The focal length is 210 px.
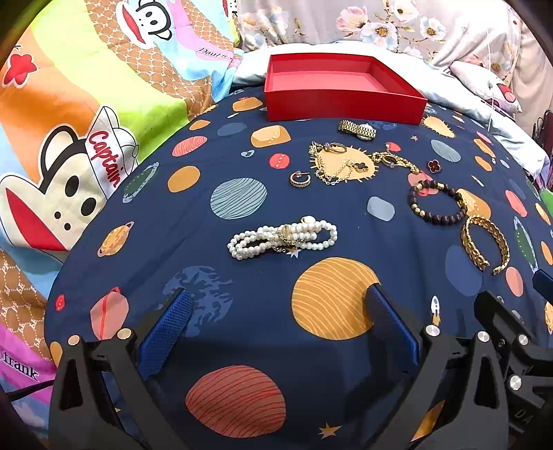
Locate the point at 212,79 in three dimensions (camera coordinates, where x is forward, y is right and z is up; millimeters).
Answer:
(381, -145, 328)

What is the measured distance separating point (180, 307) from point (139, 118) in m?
0.277

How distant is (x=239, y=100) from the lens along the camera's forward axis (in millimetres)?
370

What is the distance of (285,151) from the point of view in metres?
0.211

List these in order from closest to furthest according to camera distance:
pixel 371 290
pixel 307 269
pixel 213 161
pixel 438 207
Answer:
pixel 371 290
pixel 307 269
pixel 438 207
pixel 213 161

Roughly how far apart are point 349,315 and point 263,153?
172 millimetres

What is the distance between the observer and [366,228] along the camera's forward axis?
0.141 metres

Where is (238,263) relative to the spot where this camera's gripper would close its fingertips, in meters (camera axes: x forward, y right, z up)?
(0.002, -0.024, 0.010)

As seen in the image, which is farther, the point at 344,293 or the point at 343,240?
the point at 343,240

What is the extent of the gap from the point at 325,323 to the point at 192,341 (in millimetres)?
74

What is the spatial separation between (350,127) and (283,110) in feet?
0.305

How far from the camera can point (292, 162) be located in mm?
198

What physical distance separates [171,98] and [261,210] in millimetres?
302

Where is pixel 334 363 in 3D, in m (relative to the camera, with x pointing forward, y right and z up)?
(0.087, 0.029, -0.069)

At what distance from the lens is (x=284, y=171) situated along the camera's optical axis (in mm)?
190

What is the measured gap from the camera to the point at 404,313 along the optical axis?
7.6 centimetres

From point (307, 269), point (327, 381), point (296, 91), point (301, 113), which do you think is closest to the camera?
point (327, 381)

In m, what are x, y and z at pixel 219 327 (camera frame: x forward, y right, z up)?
(0.104, -0.031, -0.057)

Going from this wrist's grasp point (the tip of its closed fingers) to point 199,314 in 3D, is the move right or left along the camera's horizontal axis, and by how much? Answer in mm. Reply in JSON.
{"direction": "left", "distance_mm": 44}

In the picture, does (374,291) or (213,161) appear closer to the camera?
(374,291)

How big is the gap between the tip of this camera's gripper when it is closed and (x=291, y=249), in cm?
2.3

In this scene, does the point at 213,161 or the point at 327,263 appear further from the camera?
the point at 213,161

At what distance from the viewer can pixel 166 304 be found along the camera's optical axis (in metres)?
0.090

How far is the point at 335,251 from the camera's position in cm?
13.2

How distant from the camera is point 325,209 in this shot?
0.156 metres

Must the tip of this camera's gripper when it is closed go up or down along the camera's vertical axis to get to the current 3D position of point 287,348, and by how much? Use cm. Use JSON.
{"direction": "down", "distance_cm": 2.8}

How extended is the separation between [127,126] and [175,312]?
266mm
